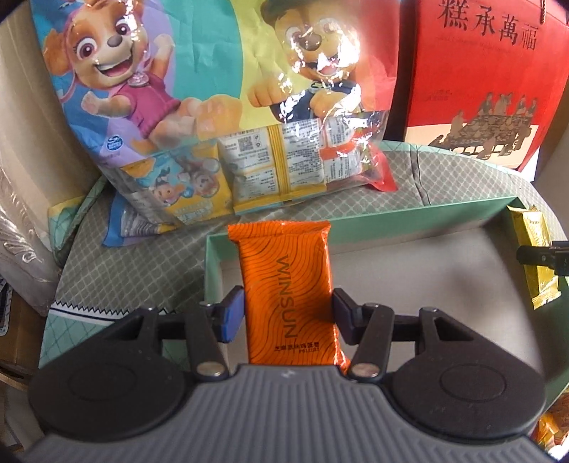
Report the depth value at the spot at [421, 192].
Approximately 334 millimetres
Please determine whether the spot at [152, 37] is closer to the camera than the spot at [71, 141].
Yes
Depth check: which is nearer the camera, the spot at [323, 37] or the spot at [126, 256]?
The spot at [323, 37]
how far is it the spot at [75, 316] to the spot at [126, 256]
Approximately 102 millimetres
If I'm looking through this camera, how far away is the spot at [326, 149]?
Approximately 262 millimetres
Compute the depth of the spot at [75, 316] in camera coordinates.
Approximately 224 millimetres
